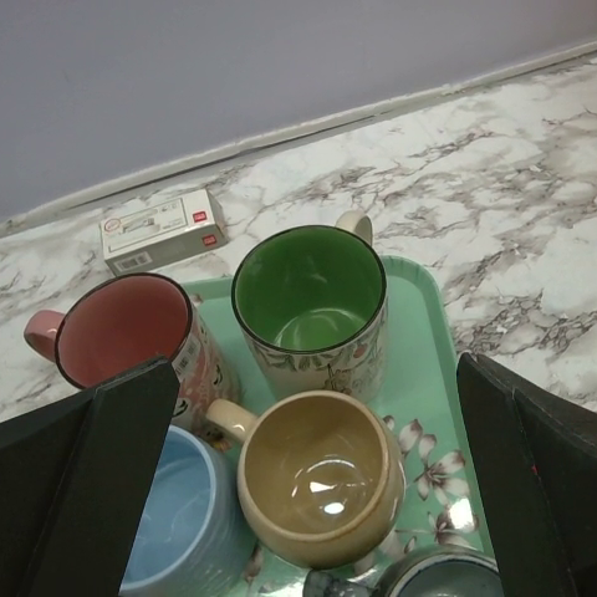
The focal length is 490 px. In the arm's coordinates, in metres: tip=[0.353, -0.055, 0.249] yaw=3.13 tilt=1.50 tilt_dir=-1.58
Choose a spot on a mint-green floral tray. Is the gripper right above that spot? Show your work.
Mint-green floral tray: pixel (416, 403)
Spot straight below the gripper: (359, 526)
Offset right in the image ≈ 0.047 m
Offset up in the image ≈ 0.088 m
Image right, in the arm's axes = (cos(yaw), sin(yaw)) = (cos(3.13), sin(3.13)) = (-1.000, 0.012)
Image up, in the arm's axes = (-sin(yaw), cos(yaw)) = (-0.012, -1.000)
Move = offset right × image right + offset up × image up = 0.047 × (-1.000, 0.012) + 0.088 × (-0.012, -1.000) = (-0.048, -0.087) m
Target = tip + move = (0.353, -0.055) + (-0.048, -0.087) = (0.305, -0.142) m
Length of the move = √((-0.048)² + (-0.087)²) = 0.099 m
Lined up (within 0.02 m)? 0.099 ≥ 0.02, so no
